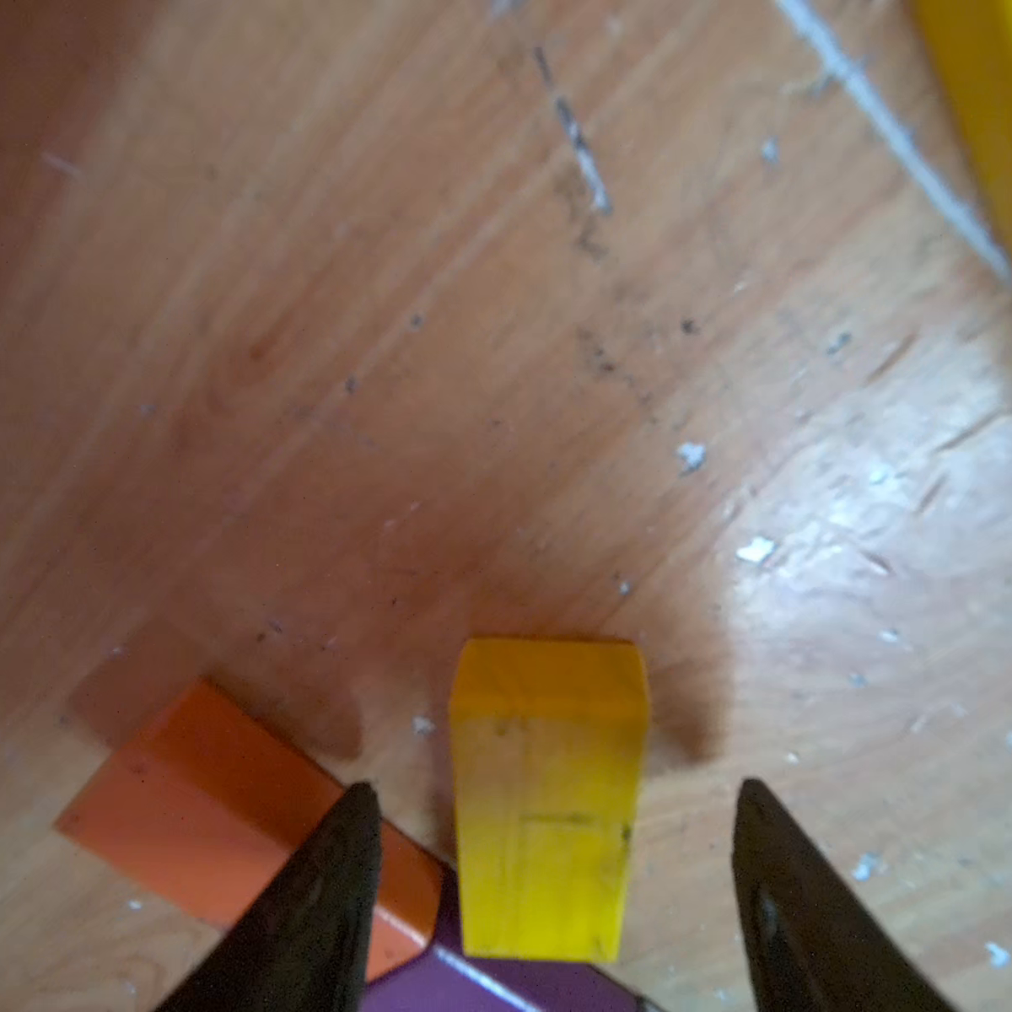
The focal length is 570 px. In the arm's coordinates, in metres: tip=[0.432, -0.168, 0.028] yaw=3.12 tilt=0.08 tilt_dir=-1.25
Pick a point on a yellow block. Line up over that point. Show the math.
Yellow block: at (548, 704)
Spot straight below the gripper: (556, 809)
Error right in the picture ≈ -0.001 m
Error up in the picture ≈ 0.026 m
Picture right, in the arm's axes = (cos(yaw), sin(yaw)) = (cos(3.12), sin(3.12)) = (-1.000, 0.022)
Picture up, in the arm's axes = (-sin(yaw), cos(yaw)) = (-0.022, -1.000)
Move = error right · picture right + error up · picture up = -0.001 · (-1.000, 0.022) + 0.026 · (-0.022, -1.000) = (0.000, -0.026) m
Target = tip + move = (0.432, -0.168) + (0.000, -0.026) = (0.432, -0.194) m
Length of the move = √(0.000² + (-0.026)²) = 0.026 m
Already lined up (within 0.02 m)? 0.026 ≥ 0.02, so no
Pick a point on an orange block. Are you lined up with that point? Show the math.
Orange block: at (205, 803)
Spot straight below the gripper: (556, 809)
Error right in the picture ≈ -0.055 m
Error up in the picture ≈ 0.006 m
Picture right, in the arm's axes = (cos(yaw), sin(yaw)) = (cos(3.12), sin(3.12)) = (-1.000, 0.022)
Picture up, in the arm's axes = (-sin(yaw), cos(yaw)) = (-0.022, -1.000)
Move = error right · picture right + error up · picture up = -0.055 · (-1.000, 0.022) + 0.006 · (-0.022, -1.000) = (0.055, -0.007) m
Target = tip + move = (0.432, -0.168) + (0.055, -0.007) = (0.487, -0.175) m
Length of the move = √(0.055² + (-0.007)²) = 0.055 m
Lined up (within 0.02 m)? 0.055 ≥ 0.02, so no
